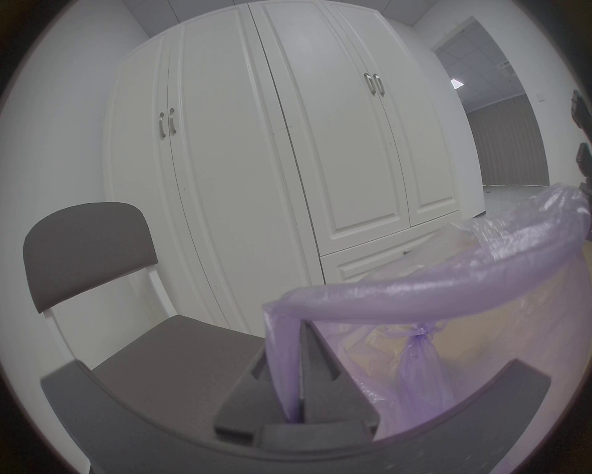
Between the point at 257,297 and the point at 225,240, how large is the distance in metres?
0.227

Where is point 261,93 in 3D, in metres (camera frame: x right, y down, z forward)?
(-0.116, -0.485, 0.417)

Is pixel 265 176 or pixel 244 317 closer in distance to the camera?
pixel 265 176

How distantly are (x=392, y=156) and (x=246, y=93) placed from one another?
56.7 cm

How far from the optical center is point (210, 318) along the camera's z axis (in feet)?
1.763

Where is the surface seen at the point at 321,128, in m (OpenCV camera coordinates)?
(0.085, -0.361, 0.461)

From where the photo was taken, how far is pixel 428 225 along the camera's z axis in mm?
565

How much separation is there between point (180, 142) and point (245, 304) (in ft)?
2.010

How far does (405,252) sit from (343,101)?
0.619m

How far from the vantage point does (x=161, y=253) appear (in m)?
0.474

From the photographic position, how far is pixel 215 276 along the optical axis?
1.674 ft

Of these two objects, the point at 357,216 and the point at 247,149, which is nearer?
the point at 247,149

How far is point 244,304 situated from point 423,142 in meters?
0.980

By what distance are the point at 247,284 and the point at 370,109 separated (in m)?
0.782

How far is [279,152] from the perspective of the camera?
463mm

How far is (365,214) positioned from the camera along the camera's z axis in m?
0.529

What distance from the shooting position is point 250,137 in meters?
0.444

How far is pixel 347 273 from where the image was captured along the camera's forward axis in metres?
0.560

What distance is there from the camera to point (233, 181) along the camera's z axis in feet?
1.522

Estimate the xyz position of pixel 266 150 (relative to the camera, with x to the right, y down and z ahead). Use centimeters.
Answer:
(-9.2, -27.2, 45.8)
